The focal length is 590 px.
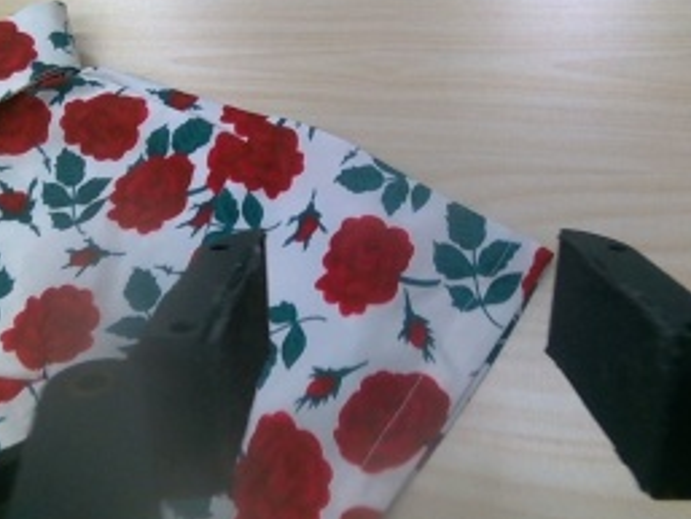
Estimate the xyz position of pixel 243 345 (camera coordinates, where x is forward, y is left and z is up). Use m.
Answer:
(0.090, 0.016, -0.013)

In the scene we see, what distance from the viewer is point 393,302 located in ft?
0.676

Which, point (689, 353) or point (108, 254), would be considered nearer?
point (689, 353)

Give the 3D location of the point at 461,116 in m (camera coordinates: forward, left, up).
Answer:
(0.245, -0.049, 0.061)

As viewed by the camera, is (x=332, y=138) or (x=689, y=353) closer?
(x=689, y=353)

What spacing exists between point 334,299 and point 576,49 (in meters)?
0.159

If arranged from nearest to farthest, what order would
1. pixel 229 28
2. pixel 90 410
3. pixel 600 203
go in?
pixel 90 410 → pixel 600 203 → pixel 229 28

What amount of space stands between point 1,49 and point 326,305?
0.190 m

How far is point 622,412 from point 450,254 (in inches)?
5.31

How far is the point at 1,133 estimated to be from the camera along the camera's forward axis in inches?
10.21

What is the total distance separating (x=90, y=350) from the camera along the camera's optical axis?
0.706 feet

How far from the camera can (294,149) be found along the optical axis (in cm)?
24.2

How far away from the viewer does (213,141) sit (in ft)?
0.809

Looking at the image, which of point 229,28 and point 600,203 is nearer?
point 600,203

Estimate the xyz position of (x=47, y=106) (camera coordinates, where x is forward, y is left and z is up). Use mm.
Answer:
(261, 134, 69)

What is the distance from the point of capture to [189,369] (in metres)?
0.074

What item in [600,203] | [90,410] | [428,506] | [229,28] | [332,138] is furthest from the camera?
[229,28]

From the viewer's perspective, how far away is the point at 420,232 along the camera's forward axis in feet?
0.726

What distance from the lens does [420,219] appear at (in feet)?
0.735

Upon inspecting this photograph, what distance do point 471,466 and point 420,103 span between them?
0.148m

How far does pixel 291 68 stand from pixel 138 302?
125mm

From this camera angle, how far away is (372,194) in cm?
22.9
